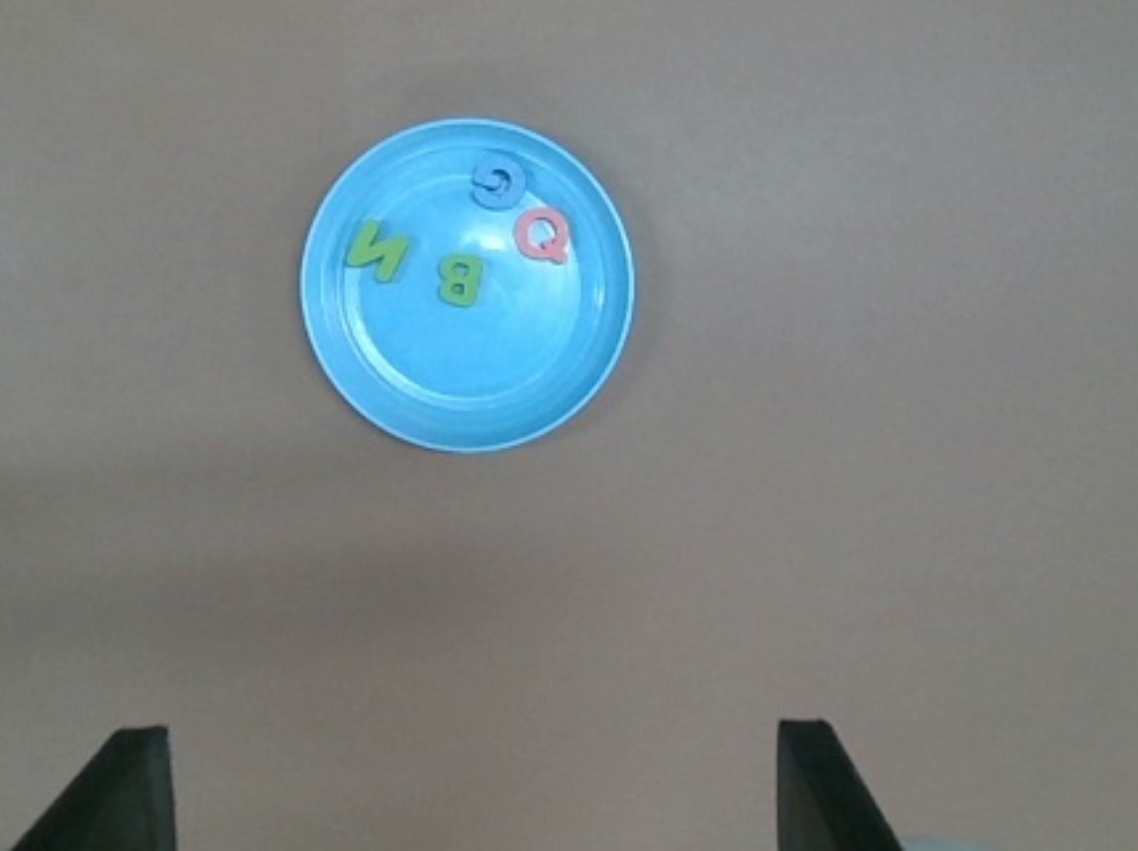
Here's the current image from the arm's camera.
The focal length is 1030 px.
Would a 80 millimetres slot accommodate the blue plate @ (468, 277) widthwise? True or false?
false
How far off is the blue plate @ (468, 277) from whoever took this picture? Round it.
63 centimetres
